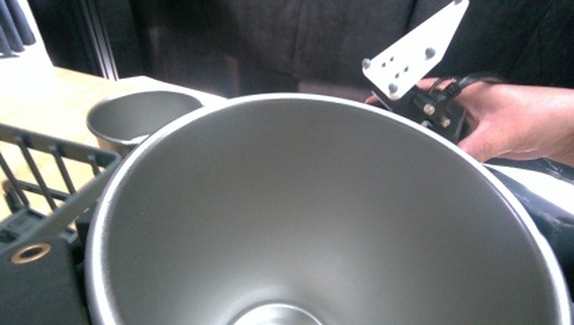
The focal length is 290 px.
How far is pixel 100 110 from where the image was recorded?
203 millimetres

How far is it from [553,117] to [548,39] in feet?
3.36

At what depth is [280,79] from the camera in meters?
1.15

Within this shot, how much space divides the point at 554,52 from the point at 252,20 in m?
1.01

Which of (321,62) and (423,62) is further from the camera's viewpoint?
(321,62)

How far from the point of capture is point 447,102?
0.673 ft

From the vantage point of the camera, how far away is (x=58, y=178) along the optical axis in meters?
0.26

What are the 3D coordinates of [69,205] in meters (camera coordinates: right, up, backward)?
(-0.069, -0.014, -0.093)

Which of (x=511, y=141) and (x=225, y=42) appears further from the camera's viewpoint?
(x=225, y=42)

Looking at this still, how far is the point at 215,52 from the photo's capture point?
1.17 metres

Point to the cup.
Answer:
(325, 224)

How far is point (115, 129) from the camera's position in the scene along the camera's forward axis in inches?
8.58

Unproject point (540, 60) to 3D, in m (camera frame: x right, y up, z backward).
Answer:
(0.850, 0.339, -0.968)

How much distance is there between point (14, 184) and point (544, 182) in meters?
1.42

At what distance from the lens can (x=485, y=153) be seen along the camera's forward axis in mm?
215

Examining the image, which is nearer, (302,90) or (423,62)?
(423,62)

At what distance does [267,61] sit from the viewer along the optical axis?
3.684 feet

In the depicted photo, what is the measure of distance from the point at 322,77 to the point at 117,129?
0.96m
